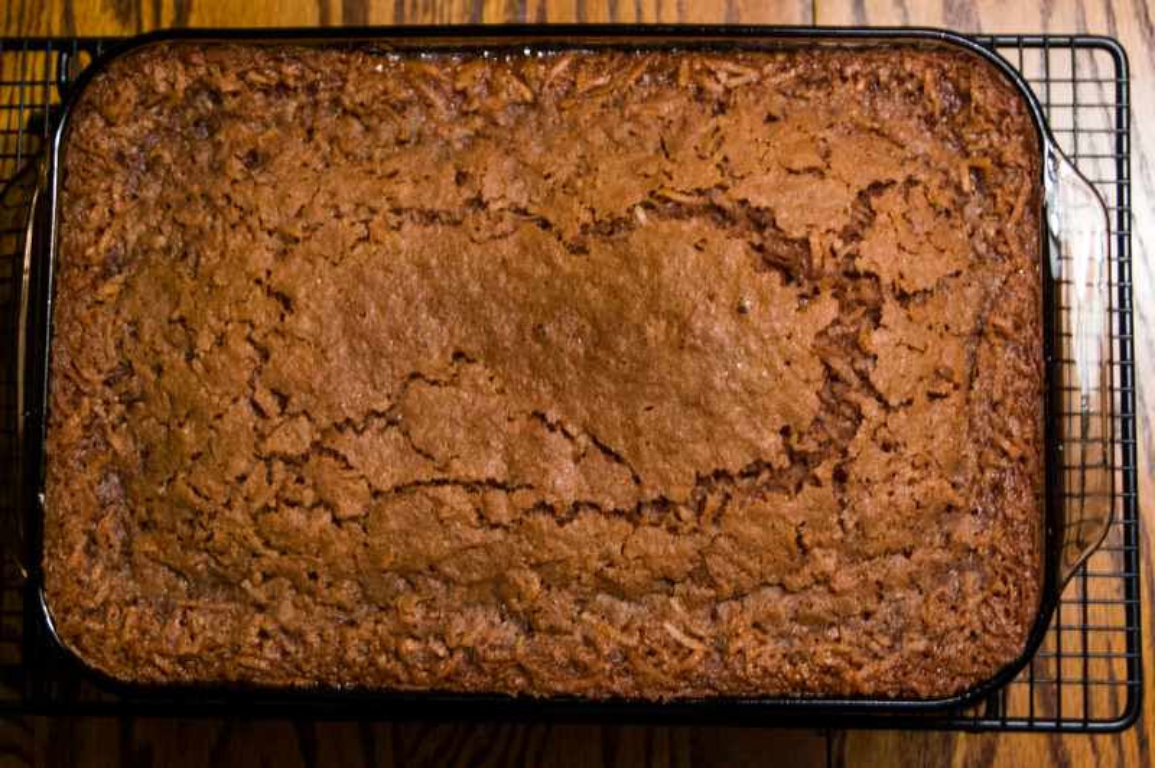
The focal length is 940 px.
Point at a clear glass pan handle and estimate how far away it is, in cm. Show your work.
Pixel: (1079, 360)
Edge pixels: (1048, 143), (1074, 572)
Size in the image = √((1074 - 1048)² + (572 - 143)²) = 430 px
Physical size ≈ 14.0 cm
Depth = focal length × physical size / size in the image = 940 × 14.0 / 430 = 30.6 cm
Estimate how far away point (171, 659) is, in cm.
29.9
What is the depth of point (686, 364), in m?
0.29
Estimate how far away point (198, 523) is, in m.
0.30
